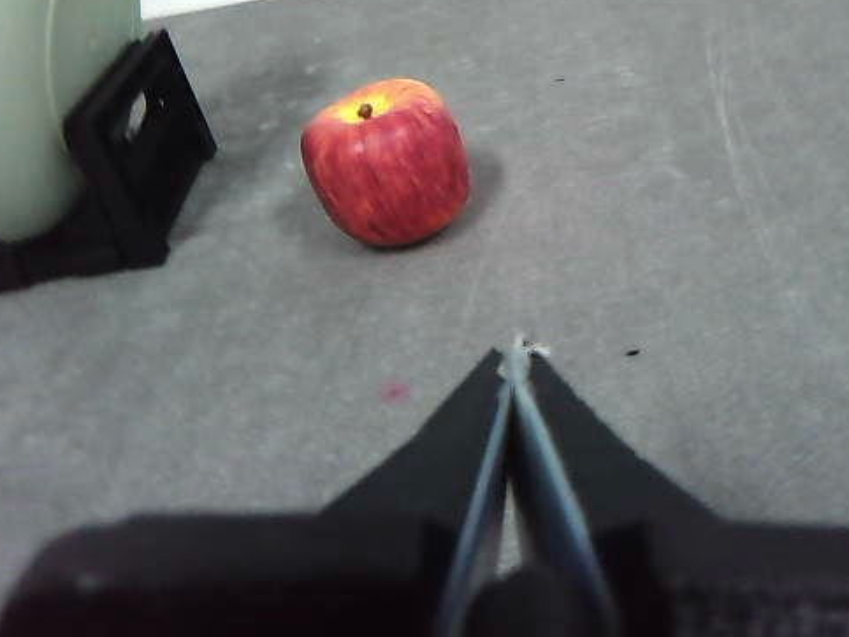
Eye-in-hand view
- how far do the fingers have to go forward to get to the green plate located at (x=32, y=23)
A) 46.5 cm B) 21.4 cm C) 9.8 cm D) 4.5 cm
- B
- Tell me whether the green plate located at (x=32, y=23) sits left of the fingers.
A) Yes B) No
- A
